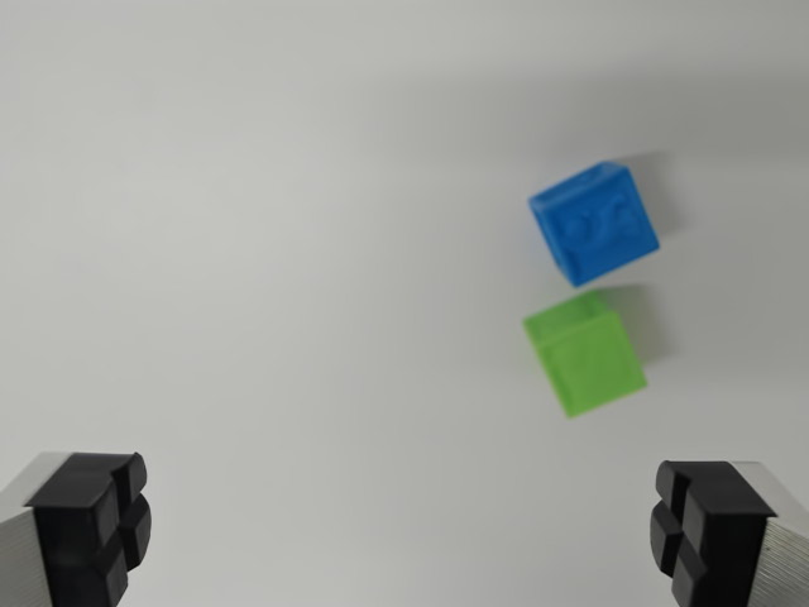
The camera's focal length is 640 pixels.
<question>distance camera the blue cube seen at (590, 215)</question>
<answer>~378 mm</answer>
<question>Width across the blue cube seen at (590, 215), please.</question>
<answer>~56 mm</answer>
